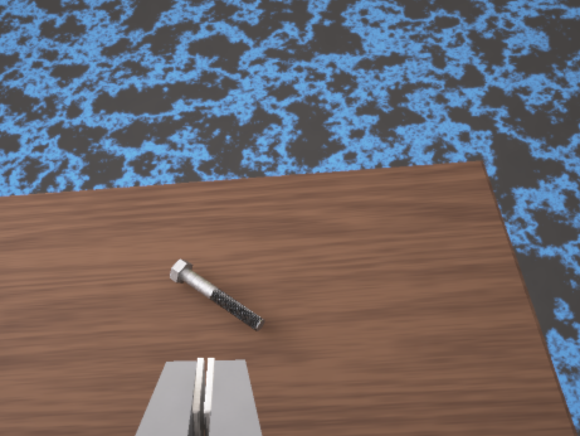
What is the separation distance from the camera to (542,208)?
0.965m

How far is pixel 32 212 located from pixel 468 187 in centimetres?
17.3

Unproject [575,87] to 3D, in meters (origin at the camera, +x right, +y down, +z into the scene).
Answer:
(0.534, -0.244, 1.125)

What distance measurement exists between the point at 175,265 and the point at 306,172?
0.830m

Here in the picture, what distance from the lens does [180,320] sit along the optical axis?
19.9 centimetres

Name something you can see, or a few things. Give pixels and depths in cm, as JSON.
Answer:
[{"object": "bolt", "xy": [214, 294], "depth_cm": 19.8}]

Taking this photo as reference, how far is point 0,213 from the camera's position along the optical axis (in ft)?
0.748

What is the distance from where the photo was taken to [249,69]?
3.892ft

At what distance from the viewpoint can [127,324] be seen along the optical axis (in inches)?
7.81

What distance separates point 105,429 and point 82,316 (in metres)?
0.042

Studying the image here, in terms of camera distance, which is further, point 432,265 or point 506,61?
point 506,61

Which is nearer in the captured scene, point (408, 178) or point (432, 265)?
point (432, 265)

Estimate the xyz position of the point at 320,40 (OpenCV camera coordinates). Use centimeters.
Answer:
(6.3, -37.3, 123.2)

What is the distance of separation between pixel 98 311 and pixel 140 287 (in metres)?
0.017

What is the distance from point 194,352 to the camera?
0.192 meters

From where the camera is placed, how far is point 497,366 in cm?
18.7

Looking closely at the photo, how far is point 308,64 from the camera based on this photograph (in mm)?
1189
